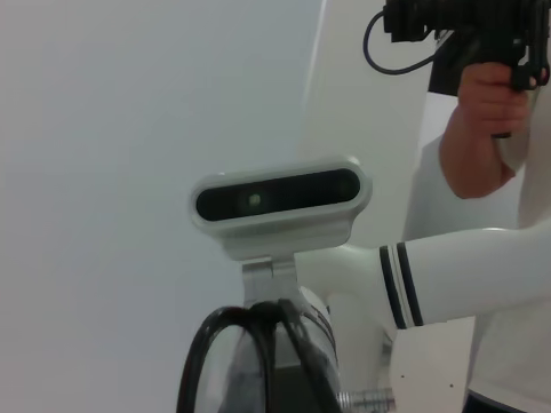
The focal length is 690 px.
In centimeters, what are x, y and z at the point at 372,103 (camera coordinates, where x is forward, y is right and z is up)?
(187.4, 25.9, 27.7)

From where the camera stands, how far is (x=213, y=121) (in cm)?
76.0

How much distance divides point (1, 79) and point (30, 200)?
5.33 inches

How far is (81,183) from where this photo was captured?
0.759 meters

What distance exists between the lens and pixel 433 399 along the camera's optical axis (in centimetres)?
174.0

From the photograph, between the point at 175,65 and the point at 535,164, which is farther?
the point at 535,164

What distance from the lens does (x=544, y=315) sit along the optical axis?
2.881 ft

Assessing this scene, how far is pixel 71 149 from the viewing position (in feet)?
2.486

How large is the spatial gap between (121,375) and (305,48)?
410 millimetres

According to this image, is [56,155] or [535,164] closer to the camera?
[56,155]

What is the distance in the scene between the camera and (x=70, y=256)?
76.0 cm

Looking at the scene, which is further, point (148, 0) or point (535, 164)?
point (535, 164)

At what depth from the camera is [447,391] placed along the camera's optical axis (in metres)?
1.739

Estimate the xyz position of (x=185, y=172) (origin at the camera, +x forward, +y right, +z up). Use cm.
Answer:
(76.1, -9.9, 3.8)

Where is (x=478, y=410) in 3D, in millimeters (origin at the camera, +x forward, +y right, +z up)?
(943, 269, -270)

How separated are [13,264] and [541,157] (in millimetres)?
693

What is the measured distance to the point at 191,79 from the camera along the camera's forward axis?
2.484 feet

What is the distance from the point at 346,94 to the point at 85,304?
1.252 m

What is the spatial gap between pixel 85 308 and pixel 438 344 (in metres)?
1.186

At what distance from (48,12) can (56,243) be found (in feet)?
0.826

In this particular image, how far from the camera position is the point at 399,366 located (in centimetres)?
175.0
